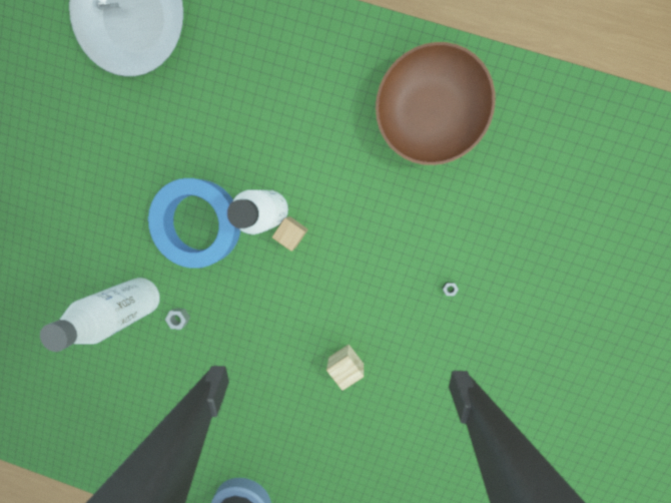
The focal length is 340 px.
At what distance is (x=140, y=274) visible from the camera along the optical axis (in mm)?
471

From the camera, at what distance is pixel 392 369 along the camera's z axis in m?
0.469

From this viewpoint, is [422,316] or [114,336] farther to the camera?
[114,336]

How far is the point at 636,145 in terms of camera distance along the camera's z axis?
402 millimetres

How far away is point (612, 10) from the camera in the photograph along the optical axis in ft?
3.718

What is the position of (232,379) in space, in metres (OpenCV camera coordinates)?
(-0.151, 0.188, 0.489)

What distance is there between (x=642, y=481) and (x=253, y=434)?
1.778 feet

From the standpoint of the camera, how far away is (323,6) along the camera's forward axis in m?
0.397

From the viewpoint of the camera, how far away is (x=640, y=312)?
0.434 meters

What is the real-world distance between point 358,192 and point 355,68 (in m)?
0.148

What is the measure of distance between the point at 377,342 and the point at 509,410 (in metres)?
0.202

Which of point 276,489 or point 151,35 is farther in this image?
point 276,489

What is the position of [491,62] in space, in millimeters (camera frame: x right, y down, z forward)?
(180, -219, 397)

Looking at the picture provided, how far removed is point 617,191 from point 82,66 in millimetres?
687

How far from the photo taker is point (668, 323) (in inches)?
17.09

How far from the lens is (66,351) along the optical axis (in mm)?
500
